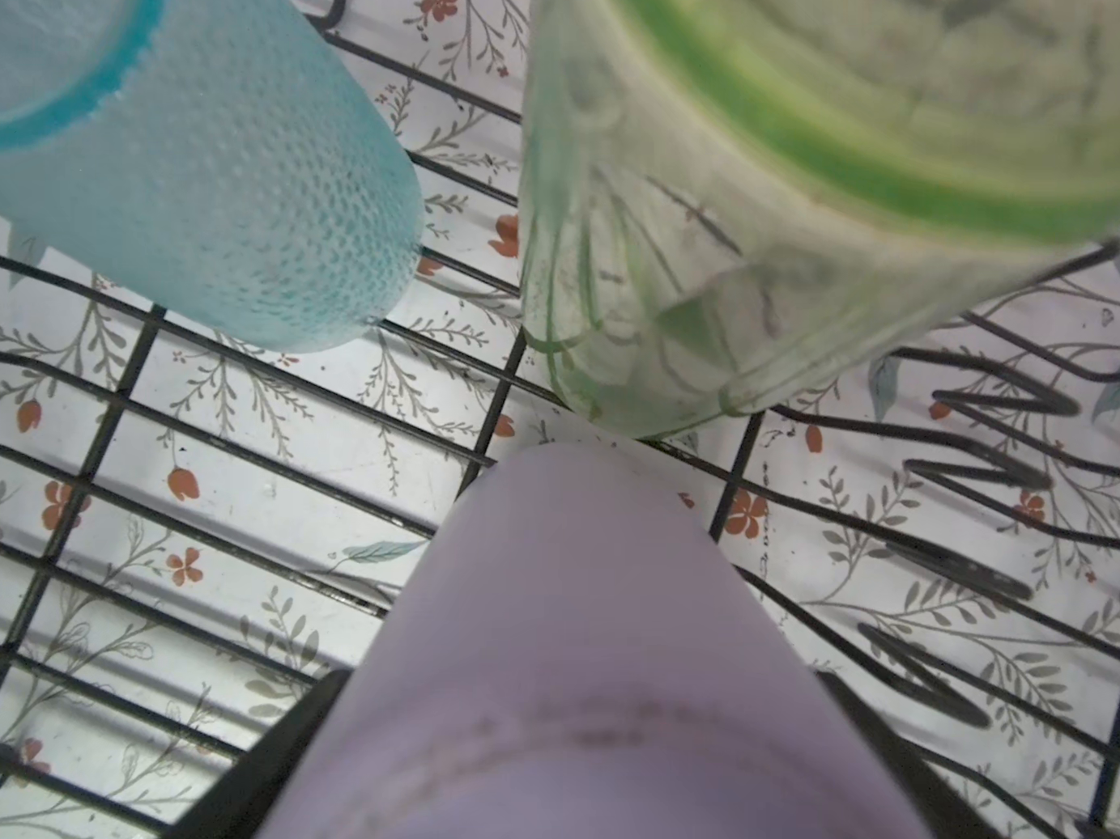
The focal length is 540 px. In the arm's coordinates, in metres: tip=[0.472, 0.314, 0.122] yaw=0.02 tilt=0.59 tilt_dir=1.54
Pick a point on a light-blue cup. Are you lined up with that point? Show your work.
Light-blue cup: pixel (95, 68)
Where the gripper would land: (568, 581)
Offset right in the image ≈ -0.067 m
Offset up in the image ≈ 0.090 m
Image right, in the arm's axes = (cos(yaw), sin(yaw)) = (cos(0.02), sin(0.02)) = (1.000, 0.020)
Image up, in the arm's axes = (-sin(yaw), cos(yaw)) = (-0.020, 1.000)
Move = offset right * image right + offset up * image up = -0.067 * (1.000, 0.020) + 0.090 * (-0.020, 1.000) = (-0.069, 0.089) m
Target = tip + move = (0.472, 0.314) + (-0.069, 0.089) = (0.403, 0.403) m
Distance to move = sqrt((-0.069)^2 + 0.089^2) = 0.113 m
Lined up (within 0.02 m)? 0.113 >= 0.02, so no
